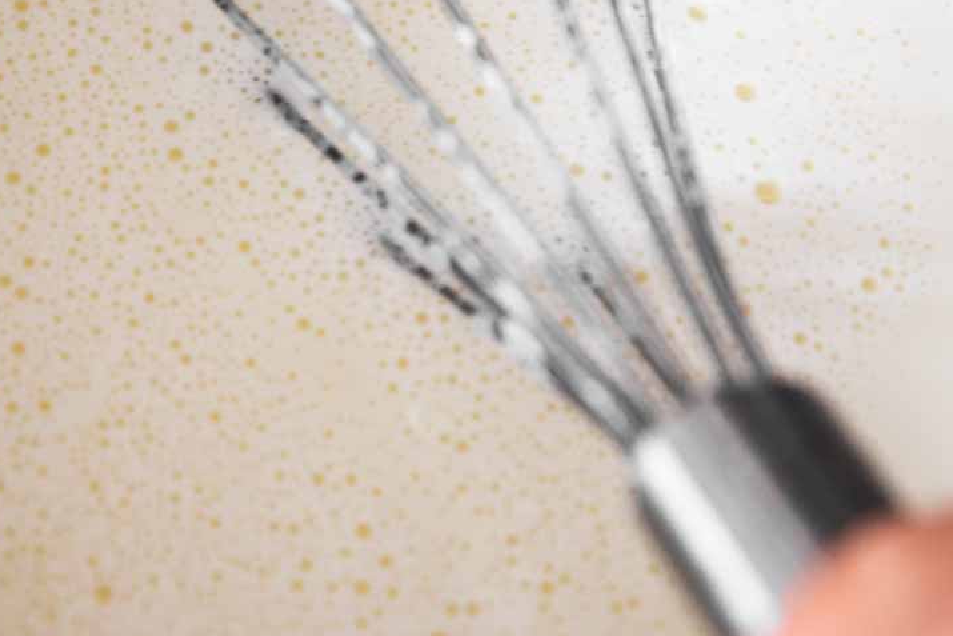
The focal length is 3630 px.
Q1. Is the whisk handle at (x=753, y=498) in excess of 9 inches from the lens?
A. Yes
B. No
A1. A.

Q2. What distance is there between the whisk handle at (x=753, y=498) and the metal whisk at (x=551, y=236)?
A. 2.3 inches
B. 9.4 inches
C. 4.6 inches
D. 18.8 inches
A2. C.

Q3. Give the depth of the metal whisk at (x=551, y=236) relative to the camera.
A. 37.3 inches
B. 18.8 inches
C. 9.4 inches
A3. B.

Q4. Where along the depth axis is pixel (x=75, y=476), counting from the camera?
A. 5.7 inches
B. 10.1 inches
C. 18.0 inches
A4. C.

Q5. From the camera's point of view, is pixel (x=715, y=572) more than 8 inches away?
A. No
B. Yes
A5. B.

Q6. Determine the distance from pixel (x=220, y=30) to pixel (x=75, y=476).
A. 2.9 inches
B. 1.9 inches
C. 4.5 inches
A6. A.

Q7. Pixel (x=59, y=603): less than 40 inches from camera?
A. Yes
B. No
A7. A.

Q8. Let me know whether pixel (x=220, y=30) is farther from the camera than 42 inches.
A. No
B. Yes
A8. A.

